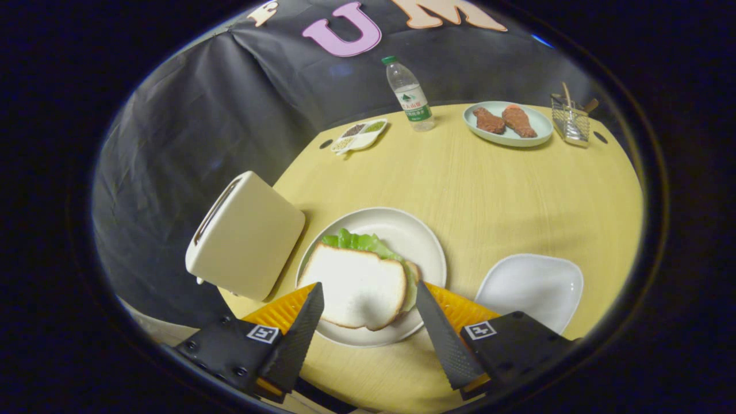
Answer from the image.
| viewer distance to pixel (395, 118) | 0.511m |
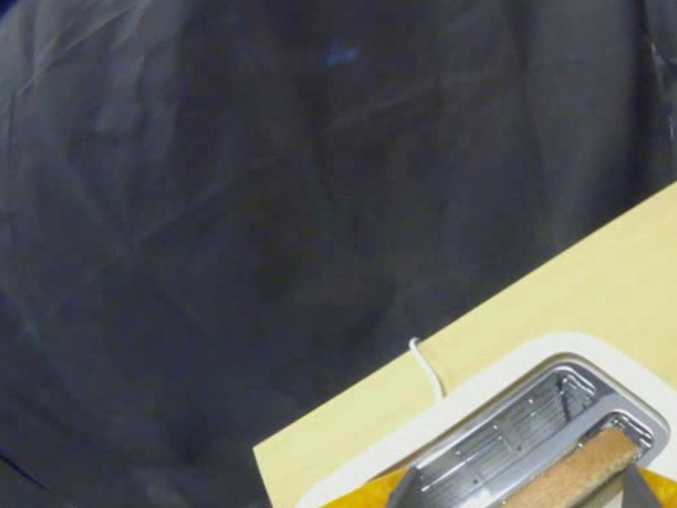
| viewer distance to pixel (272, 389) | 0.778m |
